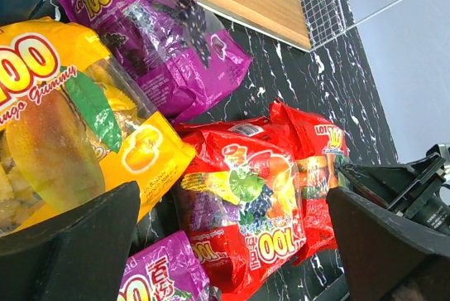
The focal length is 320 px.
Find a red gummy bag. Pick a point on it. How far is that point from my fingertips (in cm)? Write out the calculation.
Where the fingertips would meet: pixel (235, 190), depth ~ 14.9 cm
Red gummy bag: pixel (236, 199), depth ~ 29.6 cm
Forward = object depth - fingertip depth = 29.6 - 14.9 = 14.7 cm
Right of the fingertips ~ 0.0 cm
Down from the fingertips ~ 2.7 cm
Distance = sqrt(forward**2 + right**2 + down**2) = sqrt(14.7**2 + 0.0**2 + 2.7**2) = 14.9 cm
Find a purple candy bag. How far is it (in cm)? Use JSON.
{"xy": [165, 300], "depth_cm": 23.1}
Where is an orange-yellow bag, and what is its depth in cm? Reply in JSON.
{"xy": [66, 128], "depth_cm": 19.8}
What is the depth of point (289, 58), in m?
0.529
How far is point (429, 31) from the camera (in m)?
0.742
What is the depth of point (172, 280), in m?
0.238
